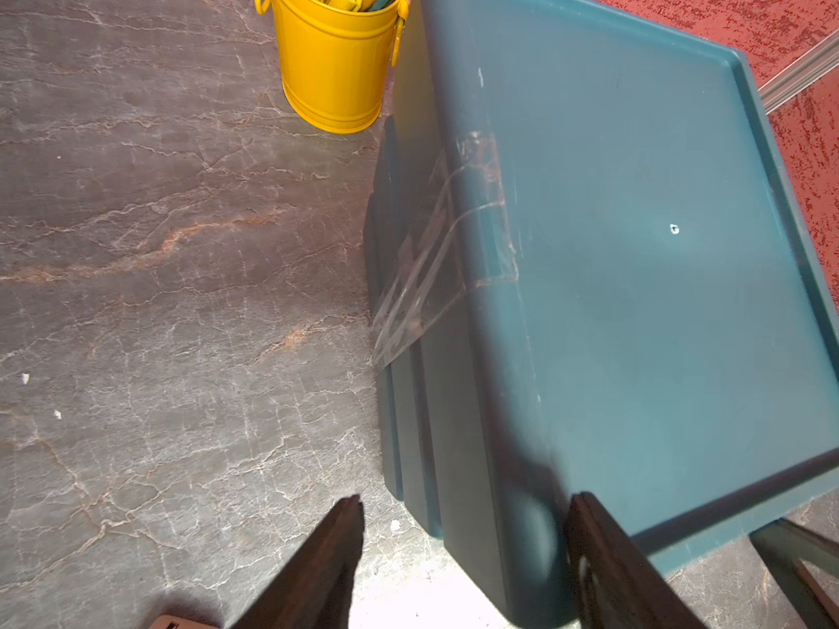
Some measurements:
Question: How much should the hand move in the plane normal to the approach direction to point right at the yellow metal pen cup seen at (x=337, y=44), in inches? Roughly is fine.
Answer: Left 4 inches and up 5 inches

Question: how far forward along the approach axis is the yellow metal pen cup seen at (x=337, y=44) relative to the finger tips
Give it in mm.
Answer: 255 millimetres

